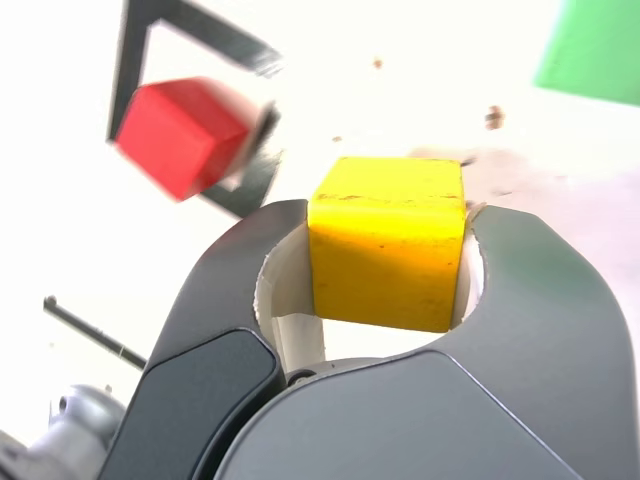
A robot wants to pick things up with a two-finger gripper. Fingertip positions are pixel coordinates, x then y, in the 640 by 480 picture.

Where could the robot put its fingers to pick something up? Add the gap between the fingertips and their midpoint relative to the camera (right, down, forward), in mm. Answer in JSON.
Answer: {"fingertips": [[158, 74], [232, 193]], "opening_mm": 70, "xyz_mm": [-63, -54, 204]}

